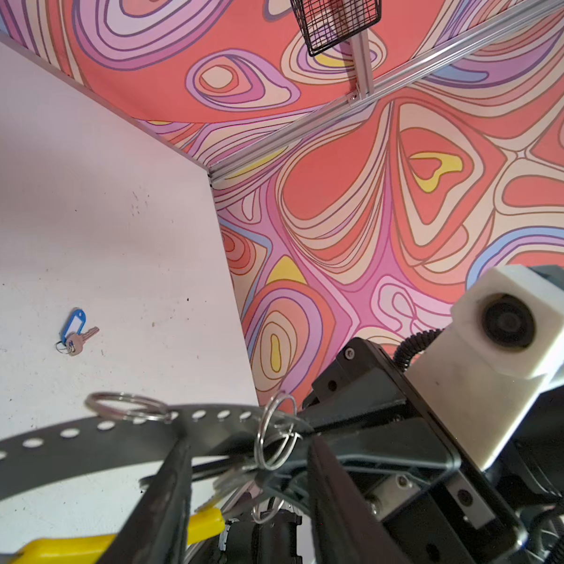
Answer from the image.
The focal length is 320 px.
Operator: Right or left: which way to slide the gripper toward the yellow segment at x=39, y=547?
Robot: left
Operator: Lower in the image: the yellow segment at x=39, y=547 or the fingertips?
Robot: the yellow segment at x=39, y=547
